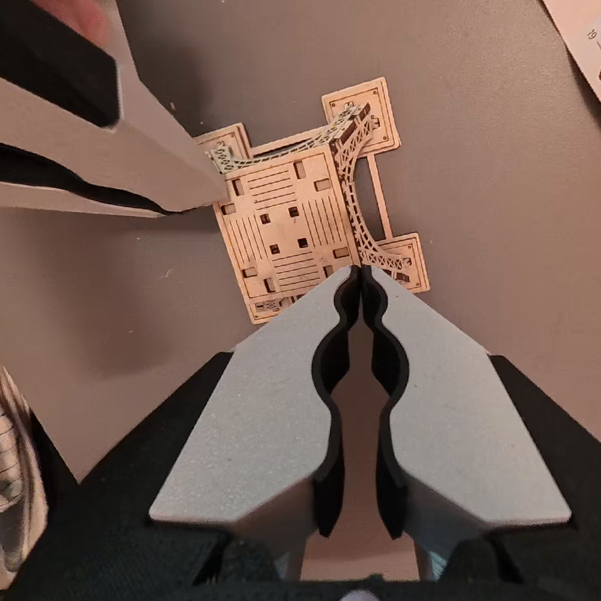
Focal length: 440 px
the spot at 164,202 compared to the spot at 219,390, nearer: spot at 219,390
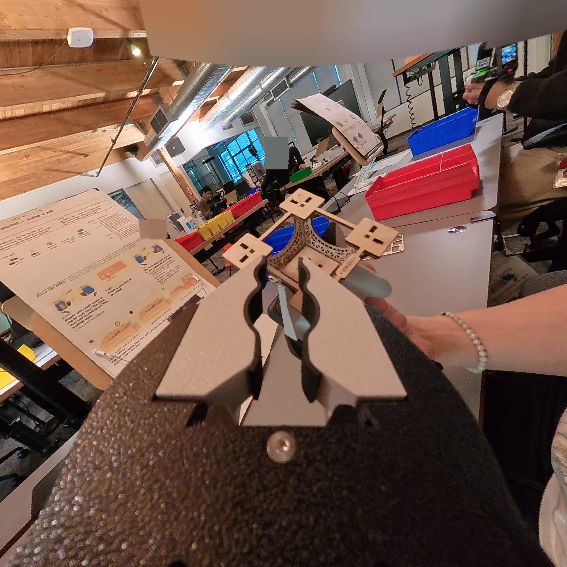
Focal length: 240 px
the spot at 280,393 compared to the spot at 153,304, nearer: spot at 280,393
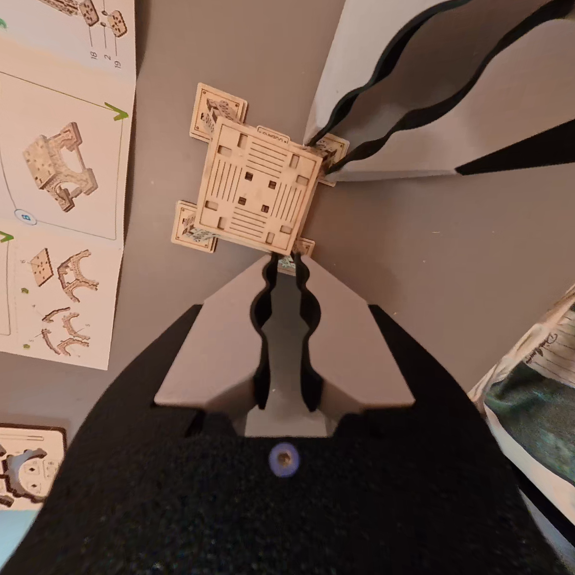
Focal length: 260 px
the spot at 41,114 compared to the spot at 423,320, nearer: spot at 41,114
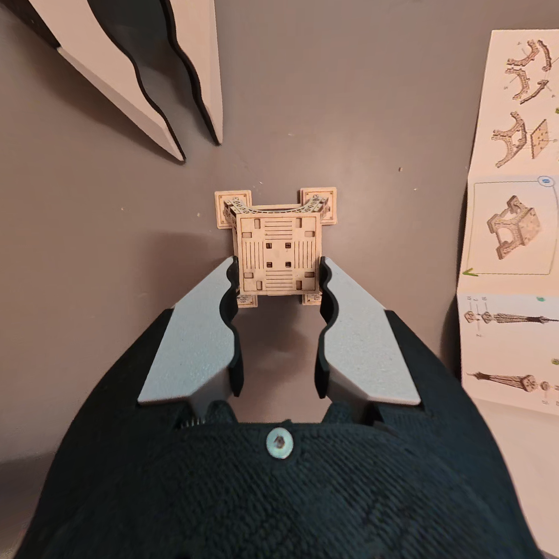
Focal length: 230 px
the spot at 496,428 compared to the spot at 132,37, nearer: spot at 132,37
